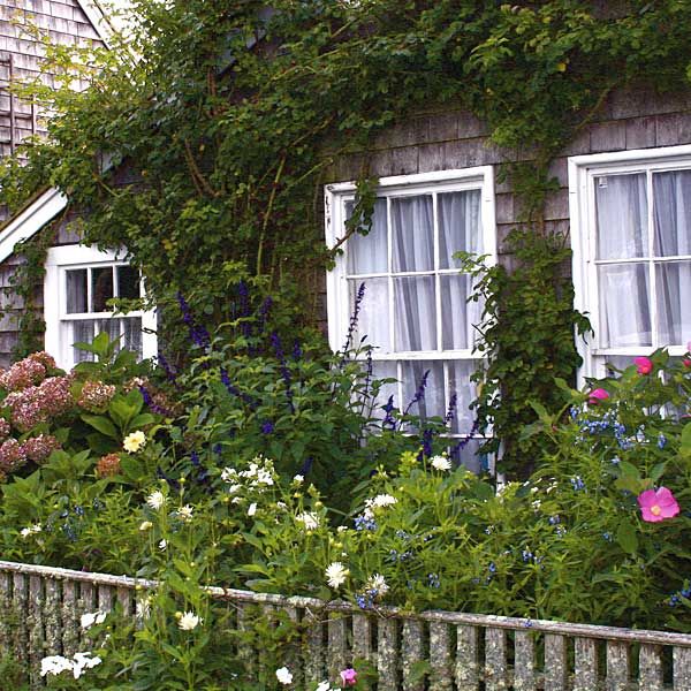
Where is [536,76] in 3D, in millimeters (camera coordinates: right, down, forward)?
(1023, -1444, 6211)

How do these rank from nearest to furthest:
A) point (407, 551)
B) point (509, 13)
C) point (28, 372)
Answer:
point (407, 551) → point (509, 13) → point (28, 372)

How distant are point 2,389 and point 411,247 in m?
2.76

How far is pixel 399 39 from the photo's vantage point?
21.7ft

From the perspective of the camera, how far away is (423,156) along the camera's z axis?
6.79 metres

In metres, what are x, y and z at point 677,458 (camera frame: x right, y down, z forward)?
(1.01, 0.35, 3.52)

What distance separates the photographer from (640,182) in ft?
20.2

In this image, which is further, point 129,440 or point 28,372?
point 28,372

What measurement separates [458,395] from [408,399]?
13.2 inches

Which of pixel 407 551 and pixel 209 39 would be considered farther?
pixel 209 39

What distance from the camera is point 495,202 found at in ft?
21.4

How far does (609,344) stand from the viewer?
6.21 metres

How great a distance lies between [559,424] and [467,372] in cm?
68

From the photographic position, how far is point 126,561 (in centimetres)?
469

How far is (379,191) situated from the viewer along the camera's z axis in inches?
275

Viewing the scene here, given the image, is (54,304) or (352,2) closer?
(352,2)

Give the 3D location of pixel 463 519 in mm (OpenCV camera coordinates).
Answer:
(416, 615, 4078)

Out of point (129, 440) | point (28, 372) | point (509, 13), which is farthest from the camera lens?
point (28, 372)

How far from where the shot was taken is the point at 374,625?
3865 millimetres

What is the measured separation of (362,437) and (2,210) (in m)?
6.02

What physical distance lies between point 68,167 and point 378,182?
7.89ft

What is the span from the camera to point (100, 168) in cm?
798

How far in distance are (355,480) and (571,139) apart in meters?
2.23
